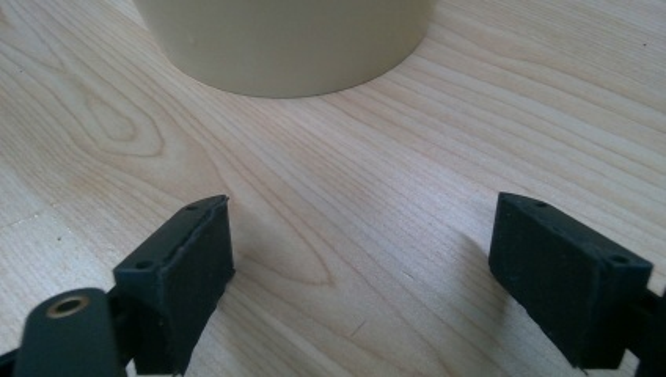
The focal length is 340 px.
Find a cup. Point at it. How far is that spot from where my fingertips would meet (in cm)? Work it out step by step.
Where the fingertips would meet: pixel (359, 208), depth ≈ 11.2 cm
Cup: pixel (278, 49), depth ≈ 11.3 cm
Ahead = object depth - fingertip depth = 11.3 - 11.2 = 0.1 cm
Right of the fingertips ≈ -2.7 cm
Down from the fingertips ≈ -5.3 cm
Straight-line distance = √(ahead² + right² + down²) = √(0.1² + (-2.7)² + (-5.3)²) = 5.9 cm
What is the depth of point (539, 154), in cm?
12.1
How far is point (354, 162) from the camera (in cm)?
11.9
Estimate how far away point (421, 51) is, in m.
0.147
